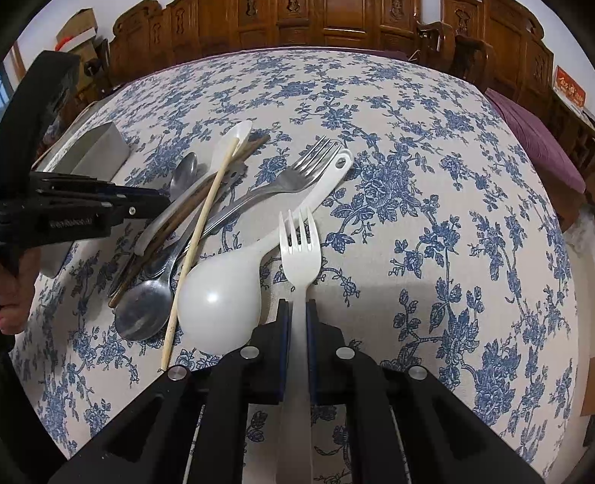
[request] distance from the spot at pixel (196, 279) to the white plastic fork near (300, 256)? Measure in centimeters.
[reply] The real-world distance between the spot at pixel (196, 279) and the white plastic fork near (300, 256) is approximately 6.3 centimeters.
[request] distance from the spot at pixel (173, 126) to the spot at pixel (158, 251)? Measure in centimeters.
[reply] The real-world distance between the spot at pixel (173, 126) and the spot at pixel (158, 251) is approximately 19.9 centimeters.
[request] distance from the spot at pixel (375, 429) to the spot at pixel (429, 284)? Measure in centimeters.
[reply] The real-world distance between the spot at pixel (375, 429) and the spot at pixel (429, 284) is approximately 10.9 centimeters.
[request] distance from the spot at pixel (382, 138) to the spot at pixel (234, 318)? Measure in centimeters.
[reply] The real-world distance between the spot at pixel (382, 138) and the spot at pixel (234, 318) is approximately 20.6 centimeters.
